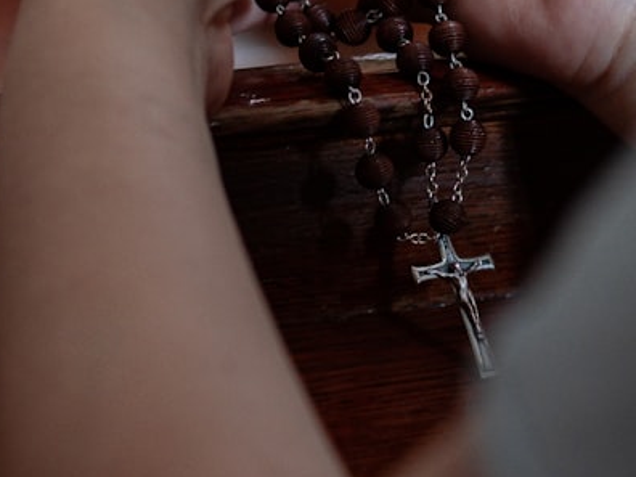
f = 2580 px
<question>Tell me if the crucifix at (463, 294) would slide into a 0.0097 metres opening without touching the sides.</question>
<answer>no</answer>
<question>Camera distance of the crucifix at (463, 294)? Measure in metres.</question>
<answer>Its depth is about 0.660 metres.</answer>
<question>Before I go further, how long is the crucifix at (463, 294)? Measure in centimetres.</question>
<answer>Around 3.9 centimetres, longest side.</answer>
